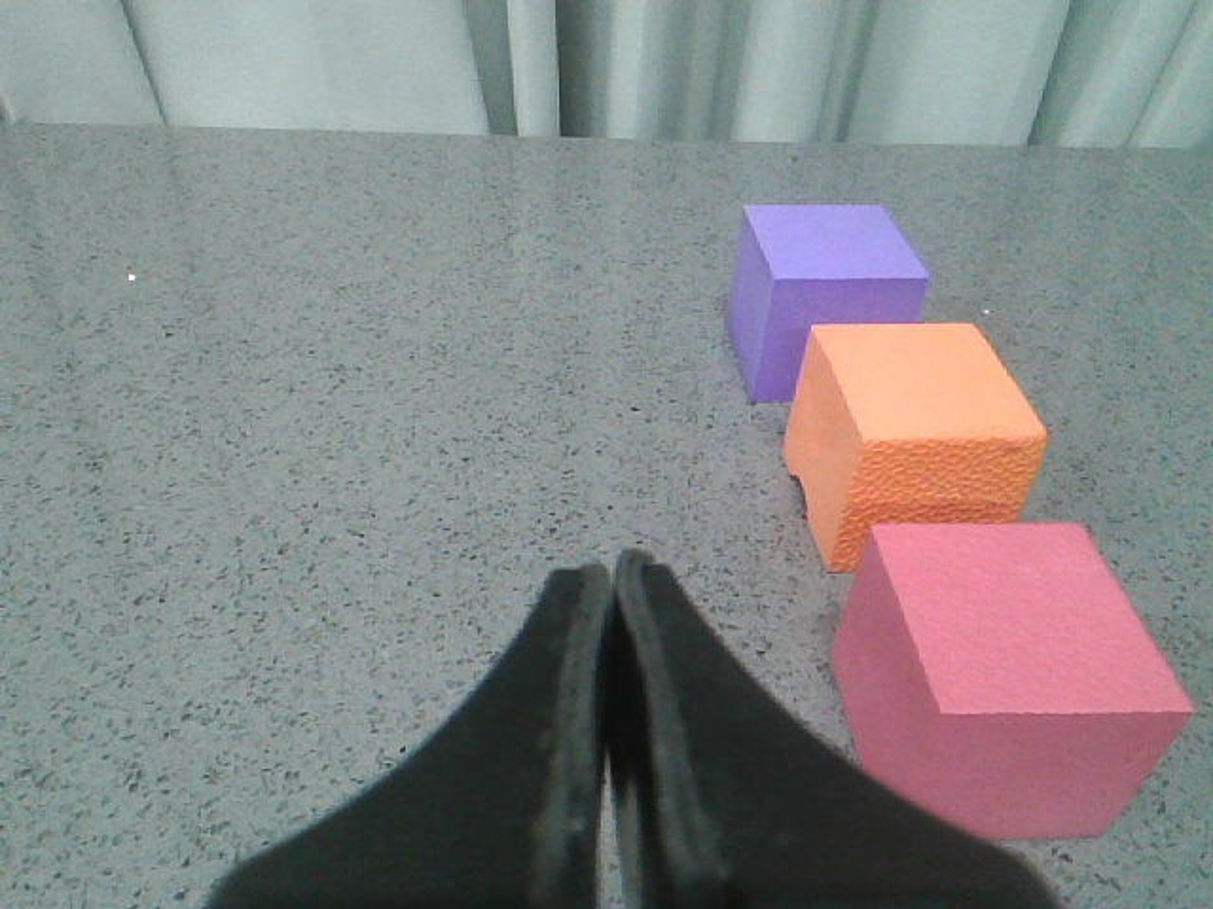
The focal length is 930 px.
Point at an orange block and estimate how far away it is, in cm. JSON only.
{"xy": [912, 425], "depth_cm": 28.6}
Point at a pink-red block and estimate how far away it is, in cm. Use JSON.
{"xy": [1013, 699], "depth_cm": 21.1}
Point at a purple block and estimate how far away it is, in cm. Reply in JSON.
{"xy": [815, 264], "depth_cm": 36.0}
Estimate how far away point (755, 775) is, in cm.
7.1
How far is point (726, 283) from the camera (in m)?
0.461
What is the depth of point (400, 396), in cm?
38.0
